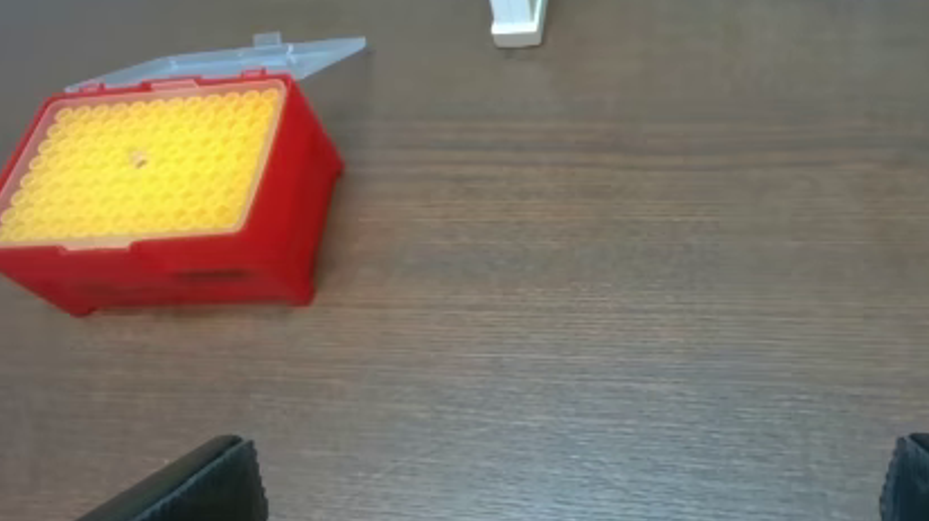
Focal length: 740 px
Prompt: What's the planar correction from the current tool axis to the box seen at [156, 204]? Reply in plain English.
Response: Move 17.1 centimetres to the left and 5.9 centimetres down.

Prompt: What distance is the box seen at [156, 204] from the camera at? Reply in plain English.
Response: Depth: 29.6 centimetres.

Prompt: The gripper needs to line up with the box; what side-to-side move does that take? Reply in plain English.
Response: Estimate: 17.1 centimetres to the left.

